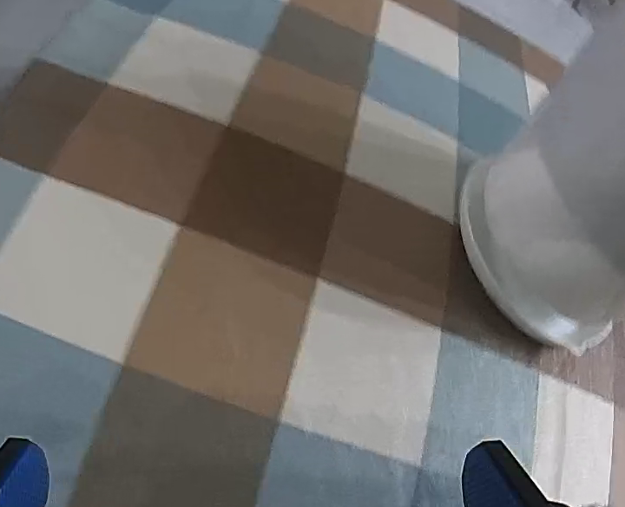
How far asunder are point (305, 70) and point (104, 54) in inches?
4.36

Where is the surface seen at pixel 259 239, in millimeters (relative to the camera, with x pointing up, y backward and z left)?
(6, -229, 22)

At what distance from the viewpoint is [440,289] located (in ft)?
0.826

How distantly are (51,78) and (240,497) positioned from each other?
8.27 inches

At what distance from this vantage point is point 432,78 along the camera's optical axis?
336 millimetres

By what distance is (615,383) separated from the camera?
0.889 ft

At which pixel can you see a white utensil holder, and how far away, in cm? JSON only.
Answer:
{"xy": [592, 165], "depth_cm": 18.4}

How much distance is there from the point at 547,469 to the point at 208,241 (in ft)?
0.628

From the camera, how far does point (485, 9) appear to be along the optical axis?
1.224m

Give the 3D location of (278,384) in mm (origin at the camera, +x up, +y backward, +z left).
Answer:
(-50, -201, 13)

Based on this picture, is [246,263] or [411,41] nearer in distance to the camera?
[246,263]

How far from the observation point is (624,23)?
162 millimetres

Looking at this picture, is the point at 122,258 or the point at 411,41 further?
the point at 411,41

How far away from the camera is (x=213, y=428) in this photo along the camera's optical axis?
7.23 inches

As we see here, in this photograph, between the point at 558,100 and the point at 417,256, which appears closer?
the point at 558,100

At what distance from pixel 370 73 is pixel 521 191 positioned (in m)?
0.134

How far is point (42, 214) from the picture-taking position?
19.8 centimetres

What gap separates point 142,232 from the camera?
210 millimetres
